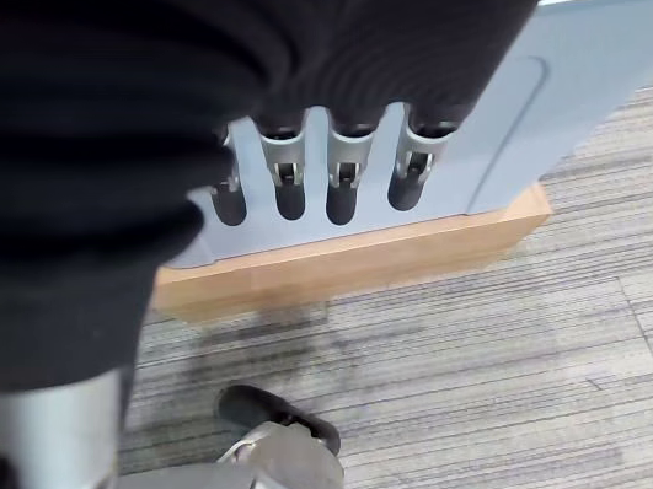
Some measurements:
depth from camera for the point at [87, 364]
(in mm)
65 millimeters
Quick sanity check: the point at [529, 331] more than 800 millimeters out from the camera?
No
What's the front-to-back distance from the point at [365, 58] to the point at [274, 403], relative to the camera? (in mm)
459 millimeters
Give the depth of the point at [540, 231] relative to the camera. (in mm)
667 millimeters
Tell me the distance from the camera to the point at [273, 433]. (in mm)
356 millimeters
